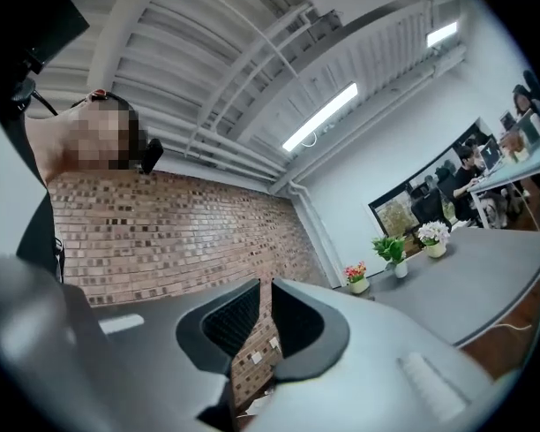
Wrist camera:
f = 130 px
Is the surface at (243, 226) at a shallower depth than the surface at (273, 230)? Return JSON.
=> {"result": true}
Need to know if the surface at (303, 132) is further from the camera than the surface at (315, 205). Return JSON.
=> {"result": false}
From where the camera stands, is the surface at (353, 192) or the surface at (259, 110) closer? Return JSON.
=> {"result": "surface at (259, 110)"}
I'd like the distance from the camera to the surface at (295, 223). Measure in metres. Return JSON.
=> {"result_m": 2.82}
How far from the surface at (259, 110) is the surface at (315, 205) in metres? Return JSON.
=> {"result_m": 2.16}
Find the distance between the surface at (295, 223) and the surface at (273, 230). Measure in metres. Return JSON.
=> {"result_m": 0.83}
